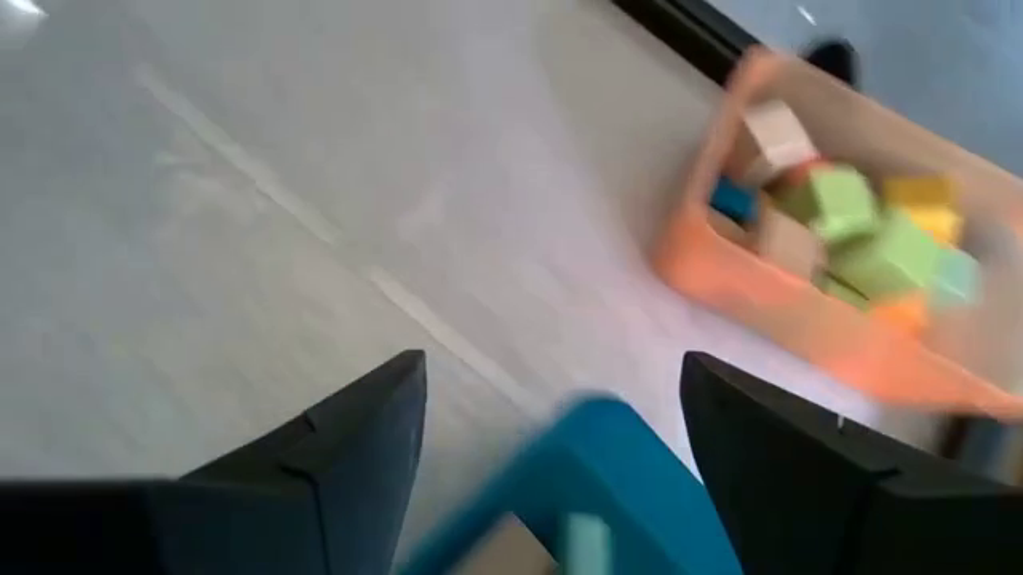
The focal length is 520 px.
Q1. Tell me the distance from the viewpoint to the block at pixel (886,264).
[A] 254 mm [B] 152 mm
A1. [A] 254 mm

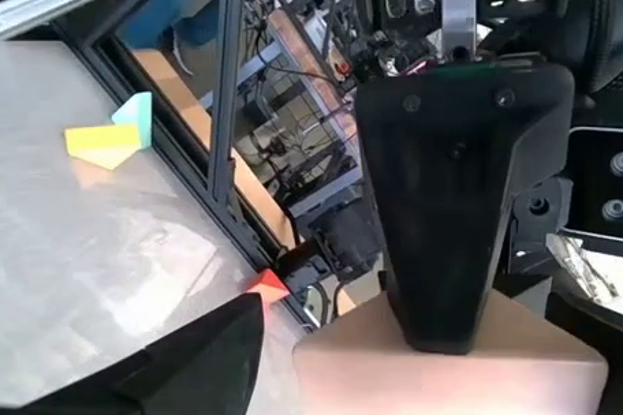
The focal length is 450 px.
Q2. Tell me the distance from the viewpoint to the block at pixel (103,145).
[A] 404 mm [B] 592 mm [C] 275 mm
A2. [A] 404 mm

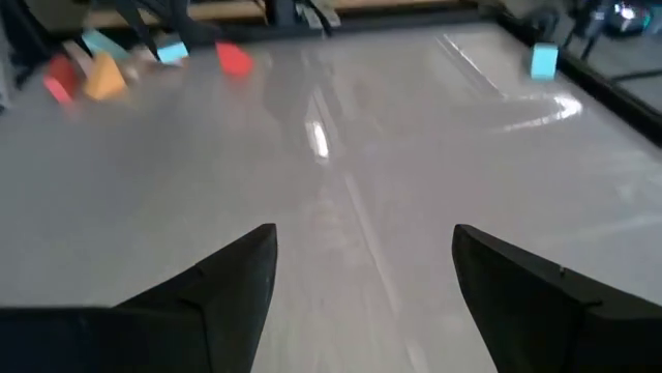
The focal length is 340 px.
Q3. Tell me the distance from the viewpoint to the teal block at pixel (545,51).
[A] 449 mm [B] 790 mm [C] 1392 mm [D] 255 mm
A3. [A] 449 mm

